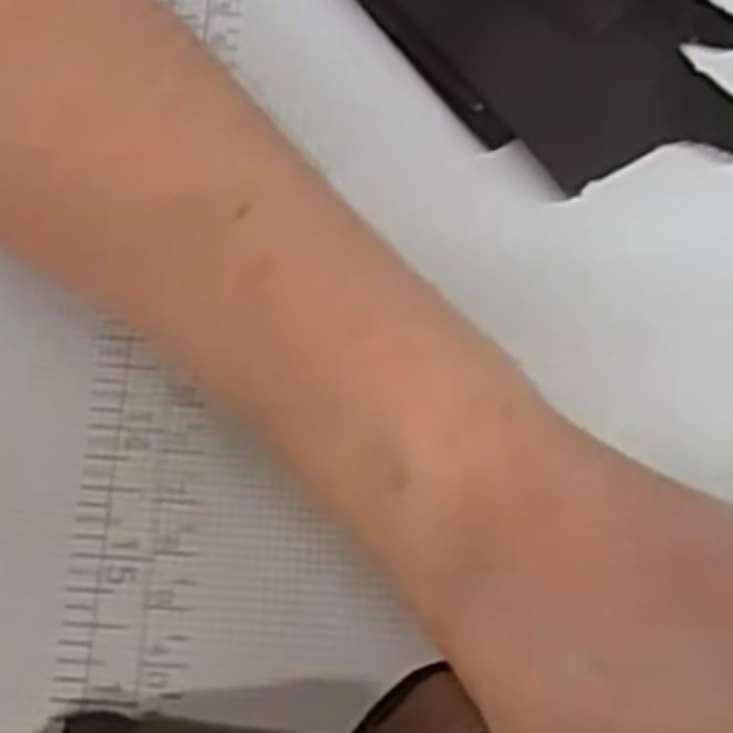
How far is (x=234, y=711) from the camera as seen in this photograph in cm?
22.7

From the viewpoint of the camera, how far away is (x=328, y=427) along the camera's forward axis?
0.20m

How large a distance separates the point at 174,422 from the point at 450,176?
0.08 m

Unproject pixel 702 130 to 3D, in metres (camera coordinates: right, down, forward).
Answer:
(0.076, -0.054, 0.285)

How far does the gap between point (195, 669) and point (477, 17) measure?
0.515 feet

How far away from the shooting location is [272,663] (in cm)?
23.1

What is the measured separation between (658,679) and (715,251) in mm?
126

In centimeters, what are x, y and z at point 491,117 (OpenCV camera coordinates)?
(2.8, -5.7, 28.0)

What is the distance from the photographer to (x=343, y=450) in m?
0.20

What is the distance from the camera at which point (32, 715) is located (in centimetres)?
22.3

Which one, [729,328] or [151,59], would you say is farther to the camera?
[729,328]

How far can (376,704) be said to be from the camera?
23.1 centimetres

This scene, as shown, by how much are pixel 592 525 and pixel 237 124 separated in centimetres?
9.0

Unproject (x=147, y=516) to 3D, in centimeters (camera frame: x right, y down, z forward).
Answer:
(-4.2, 2.8, 23.9)

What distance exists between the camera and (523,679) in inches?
7.26

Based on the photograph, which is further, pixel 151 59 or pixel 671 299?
pixel 671 299

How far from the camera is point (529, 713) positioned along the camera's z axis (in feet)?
0.61

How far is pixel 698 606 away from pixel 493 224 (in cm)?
11.7

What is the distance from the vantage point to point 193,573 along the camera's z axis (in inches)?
9.29

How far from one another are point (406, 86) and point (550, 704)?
0.15 m
